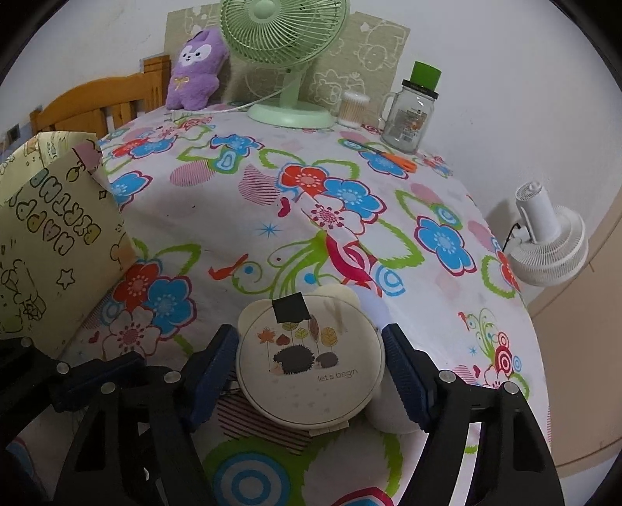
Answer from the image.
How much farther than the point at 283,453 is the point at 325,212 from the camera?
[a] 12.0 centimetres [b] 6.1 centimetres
a
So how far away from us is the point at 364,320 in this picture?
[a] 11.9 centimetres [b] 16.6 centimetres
a
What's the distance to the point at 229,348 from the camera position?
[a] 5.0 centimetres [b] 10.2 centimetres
b
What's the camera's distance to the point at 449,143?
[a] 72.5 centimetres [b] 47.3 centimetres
b
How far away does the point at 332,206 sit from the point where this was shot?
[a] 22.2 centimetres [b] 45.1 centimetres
a
